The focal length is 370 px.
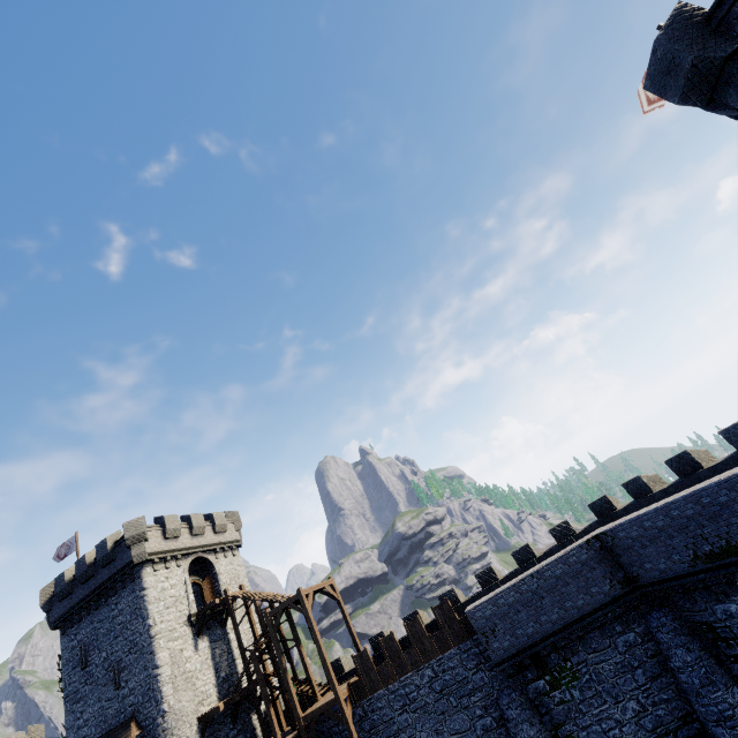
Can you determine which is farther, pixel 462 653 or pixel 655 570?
pixel 462 653

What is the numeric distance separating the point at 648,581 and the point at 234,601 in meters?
29.6

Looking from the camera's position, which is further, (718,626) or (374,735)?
(374,735)

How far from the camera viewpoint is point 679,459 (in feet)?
61.2

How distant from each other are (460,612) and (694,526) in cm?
1483

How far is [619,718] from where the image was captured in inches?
666

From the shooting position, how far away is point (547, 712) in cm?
1806

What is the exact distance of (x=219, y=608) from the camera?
1166 inches

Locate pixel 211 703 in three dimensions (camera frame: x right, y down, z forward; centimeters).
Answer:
(-1070, 2277, 2508)

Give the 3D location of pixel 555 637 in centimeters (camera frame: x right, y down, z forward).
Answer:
(931, 1341, 1845)

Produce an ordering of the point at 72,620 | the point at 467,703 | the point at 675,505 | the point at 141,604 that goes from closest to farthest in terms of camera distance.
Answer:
the point at 675,505 < the point at 467,703 < the point at 141,604 < the point at 72,620

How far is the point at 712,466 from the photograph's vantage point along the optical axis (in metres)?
17.3

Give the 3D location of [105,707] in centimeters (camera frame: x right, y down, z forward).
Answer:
(-1774, 2279, 2484)

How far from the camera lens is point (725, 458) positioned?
16.9m

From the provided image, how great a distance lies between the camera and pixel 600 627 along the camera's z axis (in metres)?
18.0

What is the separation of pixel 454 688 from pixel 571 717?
5557mm

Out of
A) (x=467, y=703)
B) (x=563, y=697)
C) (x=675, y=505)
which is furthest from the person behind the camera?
(x=467, y=703)

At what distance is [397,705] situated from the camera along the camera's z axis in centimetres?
2081

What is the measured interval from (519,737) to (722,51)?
26641mm

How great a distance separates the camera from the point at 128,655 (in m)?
25.3

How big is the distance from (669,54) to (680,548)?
695 inches

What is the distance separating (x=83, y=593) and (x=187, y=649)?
31.6 ft

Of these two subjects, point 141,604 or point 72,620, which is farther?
point 72,620
